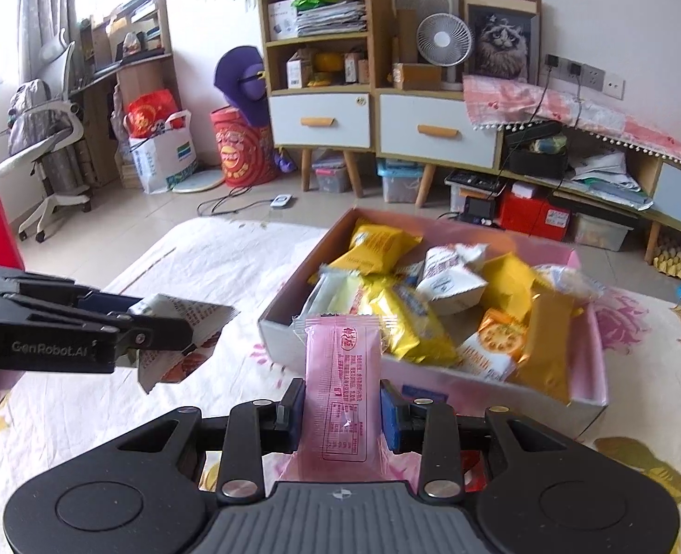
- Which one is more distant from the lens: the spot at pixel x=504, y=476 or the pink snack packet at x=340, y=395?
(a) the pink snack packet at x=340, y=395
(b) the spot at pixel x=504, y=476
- (a) the pink snack packet at x=340, y=395
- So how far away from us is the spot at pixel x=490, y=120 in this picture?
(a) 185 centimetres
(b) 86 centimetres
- (b) 86 centimetres
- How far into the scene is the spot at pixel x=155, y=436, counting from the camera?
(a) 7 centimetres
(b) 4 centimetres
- (a) 7 centimetres
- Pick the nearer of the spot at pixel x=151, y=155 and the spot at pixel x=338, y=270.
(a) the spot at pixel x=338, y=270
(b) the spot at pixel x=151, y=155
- (a) the spot at pixel x=338, y=270
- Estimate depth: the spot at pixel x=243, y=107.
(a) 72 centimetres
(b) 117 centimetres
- (b) 117 centimetres
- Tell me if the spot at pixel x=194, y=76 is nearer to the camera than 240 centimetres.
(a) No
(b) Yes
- (b) Yes
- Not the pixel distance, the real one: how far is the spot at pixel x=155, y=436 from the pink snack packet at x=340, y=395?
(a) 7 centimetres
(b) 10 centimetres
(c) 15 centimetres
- (a) 7 centimetres
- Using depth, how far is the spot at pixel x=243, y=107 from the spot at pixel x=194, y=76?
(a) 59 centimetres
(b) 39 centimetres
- (a) 59 centimetres
